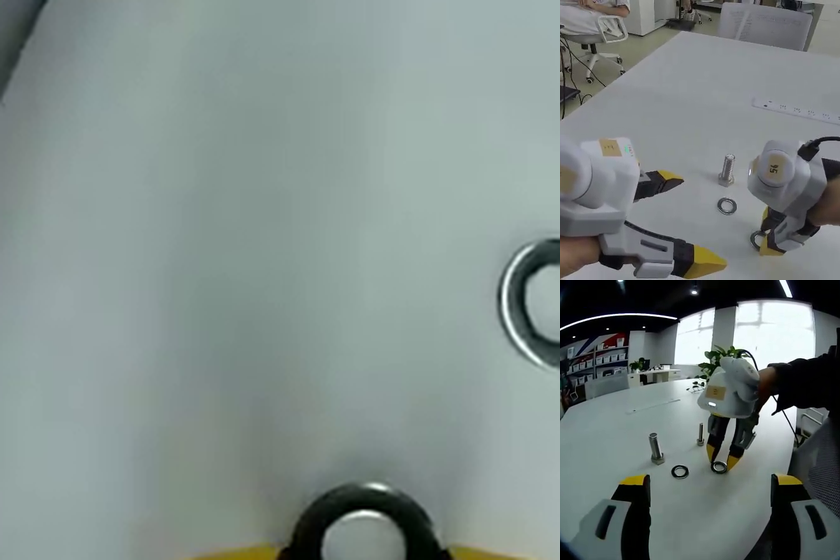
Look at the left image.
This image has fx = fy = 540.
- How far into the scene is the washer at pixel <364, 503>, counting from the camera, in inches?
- Approximately 4.7in.
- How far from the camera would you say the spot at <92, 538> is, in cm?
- Approximately 12.7cm.
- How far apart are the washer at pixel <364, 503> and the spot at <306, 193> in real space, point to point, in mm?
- Approximately 82mm.
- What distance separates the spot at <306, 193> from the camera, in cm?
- Approximately 14.4cm.
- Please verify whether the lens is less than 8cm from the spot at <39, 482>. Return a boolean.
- False
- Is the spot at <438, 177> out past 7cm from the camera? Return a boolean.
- True
